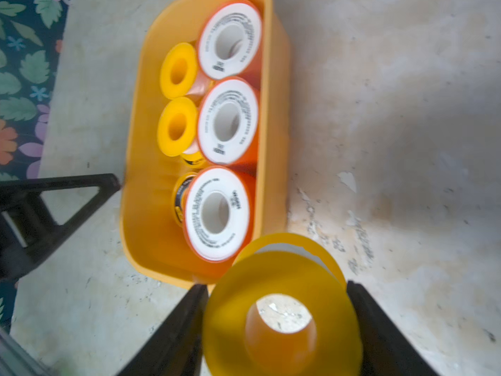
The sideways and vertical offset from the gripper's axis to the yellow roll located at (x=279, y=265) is 3mm right and 24mm up.
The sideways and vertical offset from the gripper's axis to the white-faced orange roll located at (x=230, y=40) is 37mm left and 84mm up.
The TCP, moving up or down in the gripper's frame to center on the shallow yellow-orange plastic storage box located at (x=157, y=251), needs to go 81mm down.
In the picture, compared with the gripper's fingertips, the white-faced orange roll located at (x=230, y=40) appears higher.
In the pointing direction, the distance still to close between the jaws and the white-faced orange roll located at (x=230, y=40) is 183mm.
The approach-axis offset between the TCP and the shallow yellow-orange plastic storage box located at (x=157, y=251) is 100mm.
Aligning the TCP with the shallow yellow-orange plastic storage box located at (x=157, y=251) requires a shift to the left.
